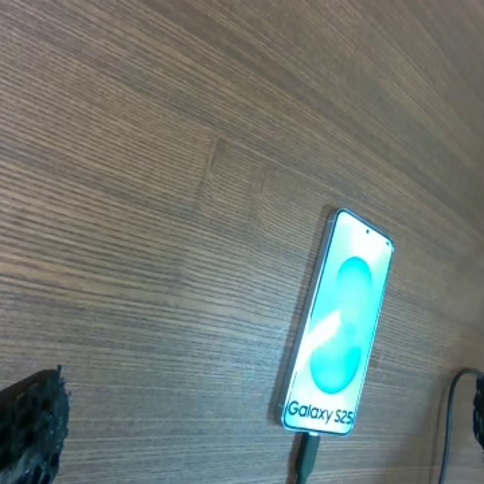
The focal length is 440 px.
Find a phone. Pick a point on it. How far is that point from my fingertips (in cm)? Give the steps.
Where the fingertips would meet: at (275, 397), depth ≈ 9.5 cm
Phone: at (356, 249), depth ≈ 30.7 cm
Ahead = object depth − fingertip depth = 30.7 − 9.5 = 21.2 cm
Right of the fingertips ≈ 5.5 cm
Down from the fingertips ≈ -2.9 cm
Distance = √(ahead² + right² + down²) = √(21.2² + 5.5² + (-2.9)²) = 22.1 cm
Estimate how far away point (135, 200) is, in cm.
20.8
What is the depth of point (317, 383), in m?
0.282
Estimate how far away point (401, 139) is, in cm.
35.8
